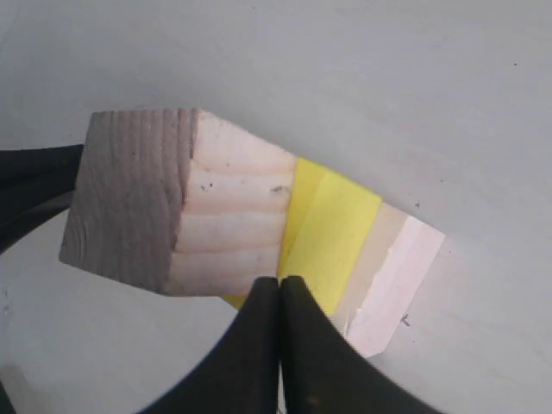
1. Say the depth of the point at x=292, y=163. Measure in cm. Return JSON.
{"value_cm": 14.7}
2. Estimate the camera's range to the point at x=139, y=249. Measure in cm. Return JSON.
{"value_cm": 11.4}
3. please estimate depth for the point at x=323, y=336
Measure in cm. Return JSON.
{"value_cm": 8.5}
4. Along the viewing direction, how far away is the point at x=204, y=290? Measure in cm. Return JSON.
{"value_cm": 11.8}
5. Would the point at x=394, y=265 be farther from the viewpoint than the point at x=455, y=402? Return JSON.
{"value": false}
6. What's the depth to the point at x=109, y=152? Measure in cm. Return JSON.
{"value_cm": 12.9}
7. Estimate how far the point at x=455, y=402 lies from the point at x=204, y=290 in the physical scene. Measure in cm. Return JSON.
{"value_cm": 18.7}
